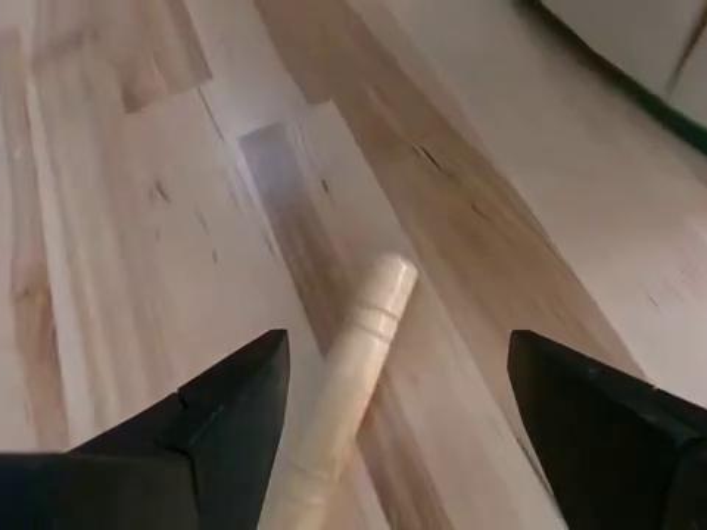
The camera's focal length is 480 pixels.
1. From the camera's point of view, is the hand rake near (335, 386) more than 7 cm away?
Yes.
2. Give me the direct distance from the hand rake near (335, 386) to the surface at (525, 77). Roughly is fine. Tell me briefly.
Around 15 cm, point to point.
3. For this image, is the camera closer to the surface at (352, 25) or not, when compared with the surface at (503, 305)?
No.
4. Tell me if the surface at (473, 382) is nearer to the camera than 30 cm.
Yes.
5. Need the farther of the surface at (417, 47) and the surface at (343, 449) from the camera. Answer in a sentence.
The surface at (417, 47), it's more distant.
